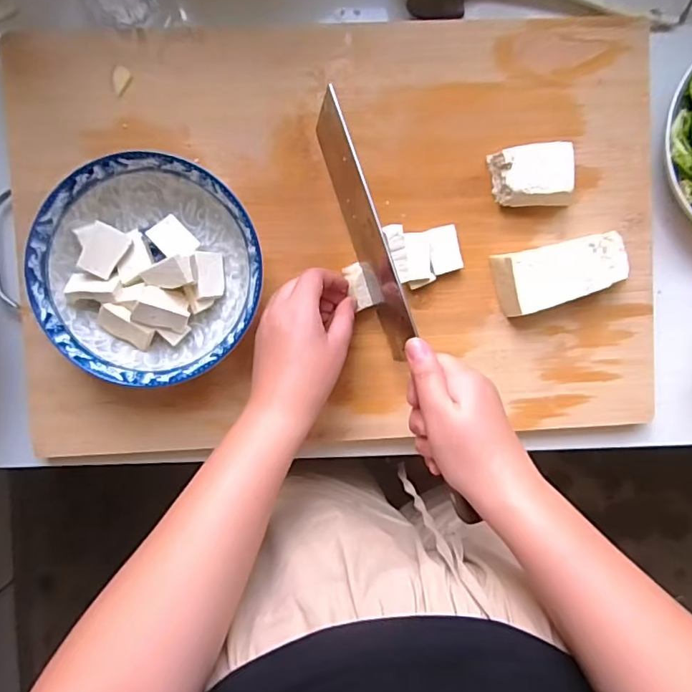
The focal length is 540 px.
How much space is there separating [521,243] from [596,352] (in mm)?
121

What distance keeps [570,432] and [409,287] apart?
21.4 centimetres

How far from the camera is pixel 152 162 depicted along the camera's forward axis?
420mm

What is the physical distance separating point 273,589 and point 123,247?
29.2 cm

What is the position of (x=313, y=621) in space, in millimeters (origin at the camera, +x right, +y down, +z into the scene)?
(-21, 174, 342)

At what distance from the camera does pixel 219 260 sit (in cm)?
46.4

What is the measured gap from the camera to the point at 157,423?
1.600 ft

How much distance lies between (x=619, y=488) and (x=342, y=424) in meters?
1.03

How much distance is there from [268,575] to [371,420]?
0.16m

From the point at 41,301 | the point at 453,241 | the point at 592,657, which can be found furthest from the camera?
the point at 453,241

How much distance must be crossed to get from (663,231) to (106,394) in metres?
0.54

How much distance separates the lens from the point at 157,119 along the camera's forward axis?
0.46 metres

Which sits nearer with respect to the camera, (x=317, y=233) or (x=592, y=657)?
(x=592, y=657)

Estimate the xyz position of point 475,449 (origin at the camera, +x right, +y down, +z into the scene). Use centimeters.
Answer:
(8.1, 6.5, 34.2)

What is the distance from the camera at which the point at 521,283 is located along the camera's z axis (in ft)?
1.51

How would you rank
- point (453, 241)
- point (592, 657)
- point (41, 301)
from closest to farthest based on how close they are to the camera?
1. point (592, 657)
2. point (41, 301)
3. point (453, 241)

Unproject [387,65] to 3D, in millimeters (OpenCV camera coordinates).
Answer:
(36, -243, 470)

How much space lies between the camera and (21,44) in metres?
0.45

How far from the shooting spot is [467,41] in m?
0.47

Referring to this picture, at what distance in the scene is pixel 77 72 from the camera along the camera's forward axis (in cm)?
45.7

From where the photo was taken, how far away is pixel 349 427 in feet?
1.61

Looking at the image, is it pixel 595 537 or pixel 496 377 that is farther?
pixel 496 377

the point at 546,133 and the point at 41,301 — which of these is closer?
the point at 41,301
